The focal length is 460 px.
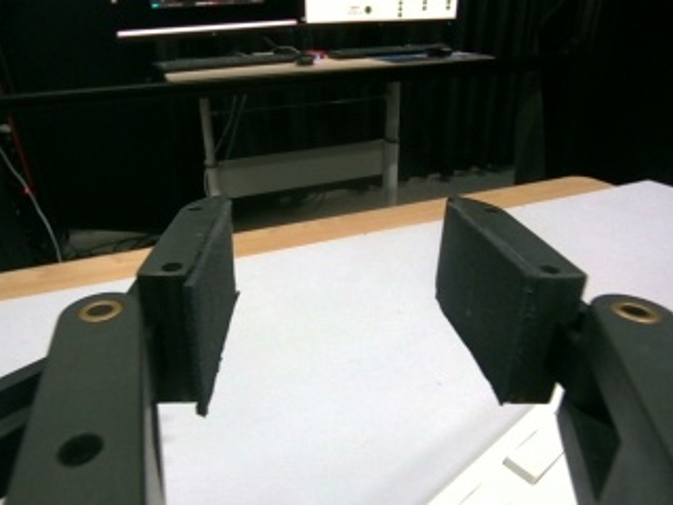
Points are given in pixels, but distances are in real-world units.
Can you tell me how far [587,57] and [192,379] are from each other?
1.554m

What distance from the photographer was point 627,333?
69mm

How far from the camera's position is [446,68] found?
135.4cm

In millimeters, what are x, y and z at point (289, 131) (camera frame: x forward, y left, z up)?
(2064, 217, 549)

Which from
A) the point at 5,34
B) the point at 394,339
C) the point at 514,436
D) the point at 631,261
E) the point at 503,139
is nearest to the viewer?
the point at 514,436

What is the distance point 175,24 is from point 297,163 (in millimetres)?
708

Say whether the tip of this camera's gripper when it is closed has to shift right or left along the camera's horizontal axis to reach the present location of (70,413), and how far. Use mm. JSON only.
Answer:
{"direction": "left", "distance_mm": 34}

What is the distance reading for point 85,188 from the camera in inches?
70.33

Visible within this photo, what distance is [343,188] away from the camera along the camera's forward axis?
2.253m

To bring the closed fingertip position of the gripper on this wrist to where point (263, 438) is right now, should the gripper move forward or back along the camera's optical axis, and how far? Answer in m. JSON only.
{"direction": "forward", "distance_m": 0.133}

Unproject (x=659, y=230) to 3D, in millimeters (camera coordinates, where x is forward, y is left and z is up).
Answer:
(482, -325, 22)

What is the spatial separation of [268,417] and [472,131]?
2551mm

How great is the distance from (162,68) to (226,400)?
4.541 feet

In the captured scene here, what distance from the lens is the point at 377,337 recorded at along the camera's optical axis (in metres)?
0.326

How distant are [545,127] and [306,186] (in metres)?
0.981

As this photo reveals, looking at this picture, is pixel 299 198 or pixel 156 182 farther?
pixel 299 198

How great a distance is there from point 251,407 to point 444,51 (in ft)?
5.109

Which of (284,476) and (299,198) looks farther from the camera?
(299,198)

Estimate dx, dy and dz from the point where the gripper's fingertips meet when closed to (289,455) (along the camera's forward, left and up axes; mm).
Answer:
(124, 27, -104)

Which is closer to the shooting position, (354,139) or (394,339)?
(394,339)

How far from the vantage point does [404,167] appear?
8.372 feet

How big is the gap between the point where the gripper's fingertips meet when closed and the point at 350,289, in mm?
274

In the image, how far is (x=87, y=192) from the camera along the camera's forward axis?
1796mm

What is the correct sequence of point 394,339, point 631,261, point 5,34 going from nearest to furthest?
point 394,339
point 631,261
point 5,34

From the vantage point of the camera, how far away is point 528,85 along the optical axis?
1.559 m

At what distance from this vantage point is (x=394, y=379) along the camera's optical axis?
11.30 inches

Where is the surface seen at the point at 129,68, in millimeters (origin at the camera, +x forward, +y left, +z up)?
(1718, 807, 717)
